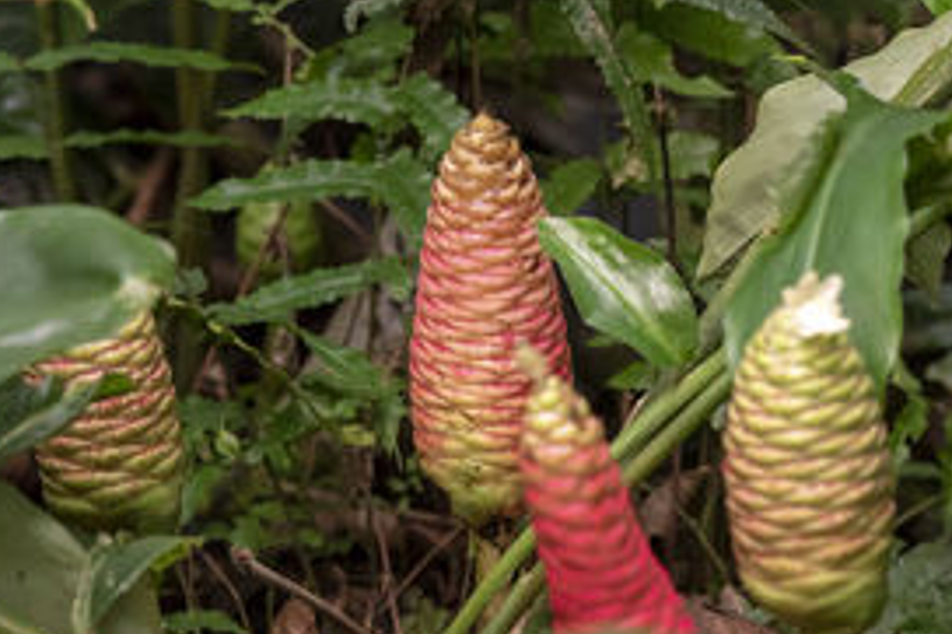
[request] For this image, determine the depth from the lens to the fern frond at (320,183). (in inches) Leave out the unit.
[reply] 33.8
